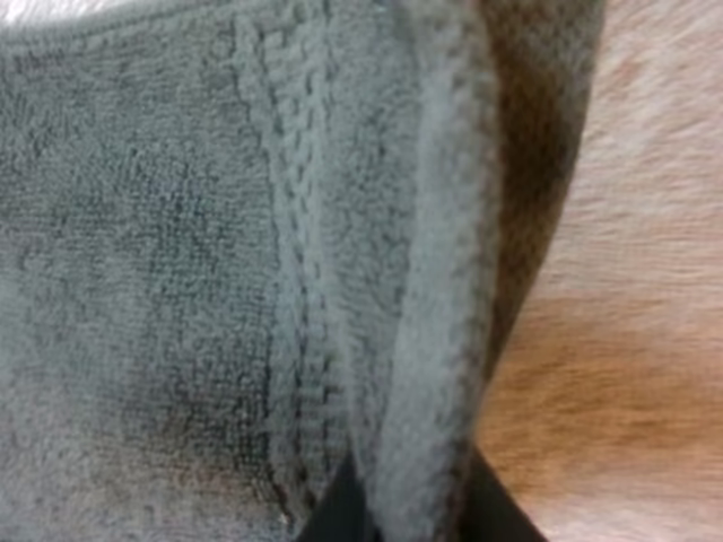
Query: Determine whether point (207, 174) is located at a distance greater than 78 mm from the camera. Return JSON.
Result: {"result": true}
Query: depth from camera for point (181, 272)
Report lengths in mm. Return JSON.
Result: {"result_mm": 168}
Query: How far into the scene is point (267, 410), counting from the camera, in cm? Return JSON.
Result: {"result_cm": 16.7}
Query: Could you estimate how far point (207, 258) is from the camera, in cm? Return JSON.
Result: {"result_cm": 16.7}
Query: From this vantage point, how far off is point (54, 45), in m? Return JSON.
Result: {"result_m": 0.180}
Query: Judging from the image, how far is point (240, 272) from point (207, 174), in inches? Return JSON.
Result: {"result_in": 1.0}
